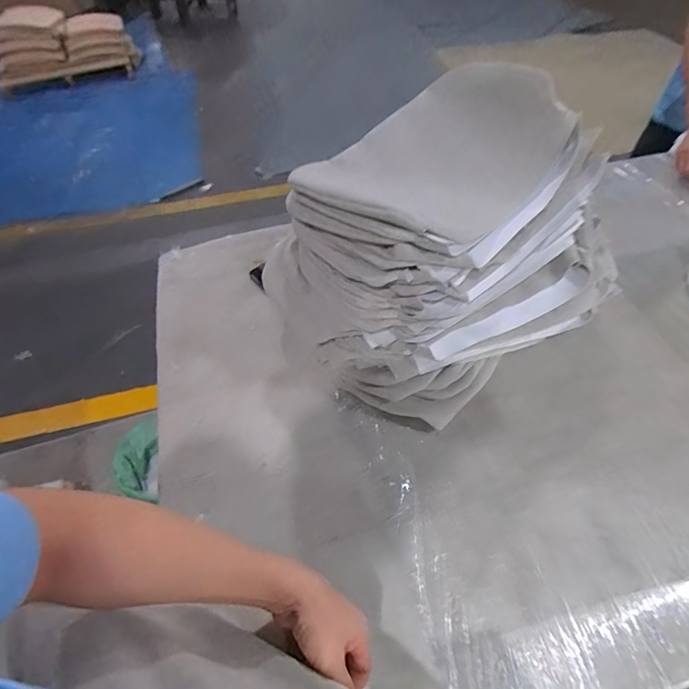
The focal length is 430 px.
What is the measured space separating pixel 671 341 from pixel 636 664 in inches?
21.33

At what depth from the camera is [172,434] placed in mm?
695

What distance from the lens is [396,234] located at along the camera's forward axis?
1.614ft

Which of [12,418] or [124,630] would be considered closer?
[124,630]

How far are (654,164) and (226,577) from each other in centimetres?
145.8

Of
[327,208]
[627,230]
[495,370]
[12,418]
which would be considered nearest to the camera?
[327,208]

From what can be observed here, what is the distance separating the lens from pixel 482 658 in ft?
1.679

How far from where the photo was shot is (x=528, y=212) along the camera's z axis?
0.602 metres

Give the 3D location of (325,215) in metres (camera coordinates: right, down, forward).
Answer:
(-0.023, -0.156, 0.514)

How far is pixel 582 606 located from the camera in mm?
540

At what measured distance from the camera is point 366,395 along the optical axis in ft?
2.273

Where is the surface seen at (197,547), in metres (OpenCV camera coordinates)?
(-0.133, 0.185, 0.387)

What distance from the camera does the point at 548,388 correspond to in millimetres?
752

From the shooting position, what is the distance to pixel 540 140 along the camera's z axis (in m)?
0.630

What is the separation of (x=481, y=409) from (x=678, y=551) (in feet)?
1.019

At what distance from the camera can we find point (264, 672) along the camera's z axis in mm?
403

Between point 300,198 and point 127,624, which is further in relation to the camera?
point 300,198

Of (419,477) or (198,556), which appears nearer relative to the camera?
(198,556)

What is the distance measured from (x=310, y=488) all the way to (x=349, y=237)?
37.7cm

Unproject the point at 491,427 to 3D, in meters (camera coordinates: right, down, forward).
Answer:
(0.247, 0.138, 0.715)

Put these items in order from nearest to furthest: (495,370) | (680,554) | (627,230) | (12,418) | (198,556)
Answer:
(198,556), (680,554), (495,370), (627,230), (12,418)

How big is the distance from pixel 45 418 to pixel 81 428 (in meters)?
0.144

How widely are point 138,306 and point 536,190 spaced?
1658 mm
